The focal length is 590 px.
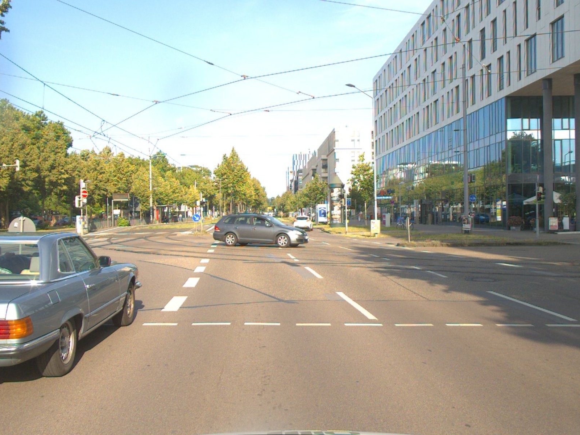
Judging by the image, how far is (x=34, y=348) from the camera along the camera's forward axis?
4.63 metres

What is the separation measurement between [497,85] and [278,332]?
4848 cm

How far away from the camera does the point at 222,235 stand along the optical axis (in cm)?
2740

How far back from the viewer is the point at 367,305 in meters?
9.66

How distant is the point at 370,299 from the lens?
10330 mm

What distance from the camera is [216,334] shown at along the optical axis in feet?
24.1

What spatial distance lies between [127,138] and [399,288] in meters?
25.0

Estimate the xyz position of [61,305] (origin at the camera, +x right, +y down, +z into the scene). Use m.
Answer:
(-2.06, 0.76, 5.26)

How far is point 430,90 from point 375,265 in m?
58.7

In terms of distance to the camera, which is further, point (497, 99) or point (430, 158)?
point (430, 158)

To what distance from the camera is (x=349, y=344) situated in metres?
6.79

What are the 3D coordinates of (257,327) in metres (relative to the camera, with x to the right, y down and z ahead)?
(-0.44, 1.41, 7.87)

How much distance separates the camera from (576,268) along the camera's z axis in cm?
1582

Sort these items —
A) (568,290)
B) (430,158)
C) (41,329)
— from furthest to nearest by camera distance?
1. (430,158)
2. (568,290)
3. (41,329)

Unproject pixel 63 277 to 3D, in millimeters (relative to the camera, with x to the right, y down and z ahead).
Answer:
(-2193, 548, 5633)

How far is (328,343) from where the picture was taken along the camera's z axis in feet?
22.6

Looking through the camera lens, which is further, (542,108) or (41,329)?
(542,108)

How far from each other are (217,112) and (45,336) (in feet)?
71.0

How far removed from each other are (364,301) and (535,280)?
505 cm

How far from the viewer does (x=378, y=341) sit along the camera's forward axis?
695cm

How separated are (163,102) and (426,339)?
18211 mm

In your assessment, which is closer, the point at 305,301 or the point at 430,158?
the point at 305,301

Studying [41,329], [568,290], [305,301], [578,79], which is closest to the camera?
[41,329]
